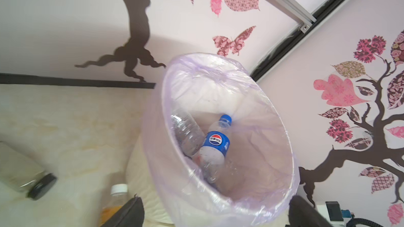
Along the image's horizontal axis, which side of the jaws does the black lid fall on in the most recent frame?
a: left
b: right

a: left

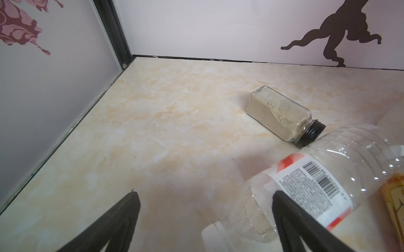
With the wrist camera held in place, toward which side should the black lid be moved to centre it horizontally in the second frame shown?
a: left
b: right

a: left

